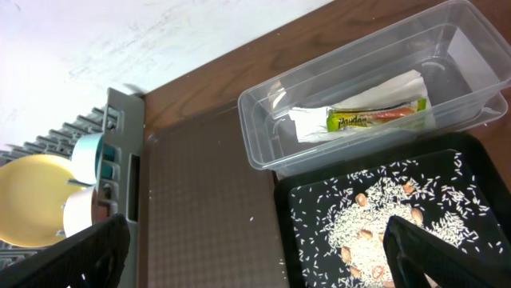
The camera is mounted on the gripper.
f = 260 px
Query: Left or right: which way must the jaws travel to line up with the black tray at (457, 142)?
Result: right
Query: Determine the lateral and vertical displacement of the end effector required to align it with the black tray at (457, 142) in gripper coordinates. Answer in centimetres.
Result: right 26.8; down 6.9
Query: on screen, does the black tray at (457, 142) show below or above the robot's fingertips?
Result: above
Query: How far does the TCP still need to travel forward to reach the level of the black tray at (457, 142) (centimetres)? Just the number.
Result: 23.8
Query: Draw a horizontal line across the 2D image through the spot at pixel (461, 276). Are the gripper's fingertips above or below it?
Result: above
